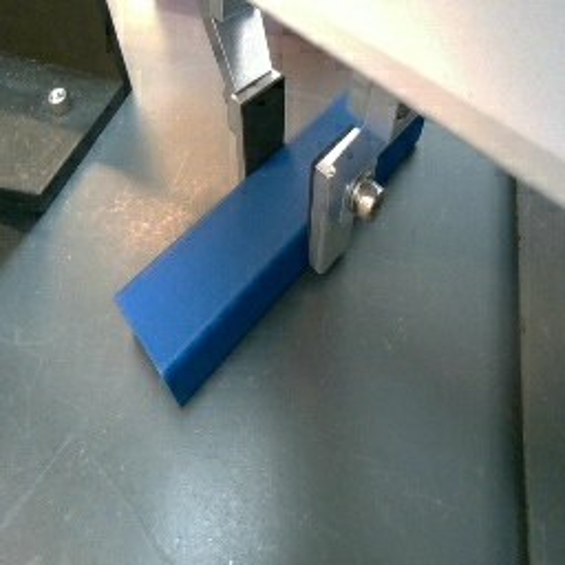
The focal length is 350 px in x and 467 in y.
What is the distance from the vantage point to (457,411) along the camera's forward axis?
4.63 inches

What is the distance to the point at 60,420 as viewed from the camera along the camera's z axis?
0.120 metres

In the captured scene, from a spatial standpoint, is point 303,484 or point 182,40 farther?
point 182,40

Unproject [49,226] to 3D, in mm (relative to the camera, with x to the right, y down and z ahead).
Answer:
(-105, -20, 159)

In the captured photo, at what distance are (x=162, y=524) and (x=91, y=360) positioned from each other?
5.4 cm

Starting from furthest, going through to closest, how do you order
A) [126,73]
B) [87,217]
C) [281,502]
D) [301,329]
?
[126,73] > [87,217] > [301,329] > [281,502]

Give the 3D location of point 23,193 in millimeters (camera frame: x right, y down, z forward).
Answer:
(-118, -31, 159)

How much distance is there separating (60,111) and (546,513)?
0.786 ft

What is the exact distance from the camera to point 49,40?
191 mm

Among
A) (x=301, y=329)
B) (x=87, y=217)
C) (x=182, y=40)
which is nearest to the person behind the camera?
(x=301, y=329)

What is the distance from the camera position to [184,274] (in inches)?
4.71

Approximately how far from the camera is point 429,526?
4.06 inches

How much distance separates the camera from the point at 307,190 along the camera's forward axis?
0.446 feet

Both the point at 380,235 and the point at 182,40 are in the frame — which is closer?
the point at 380,235

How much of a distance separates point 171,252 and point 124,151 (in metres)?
0.082

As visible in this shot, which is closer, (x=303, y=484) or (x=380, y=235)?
(x=303, y=484)

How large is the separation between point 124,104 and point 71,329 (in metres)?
0.110

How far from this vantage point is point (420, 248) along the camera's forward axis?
0.148 meters

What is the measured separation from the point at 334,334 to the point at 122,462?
3.20 inches

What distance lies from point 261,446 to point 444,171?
131 mm

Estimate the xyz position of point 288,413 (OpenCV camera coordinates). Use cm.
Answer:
(0.4, 3.4, 11.9)

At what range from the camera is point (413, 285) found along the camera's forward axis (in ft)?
0.459

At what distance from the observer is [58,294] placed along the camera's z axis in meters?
0.143
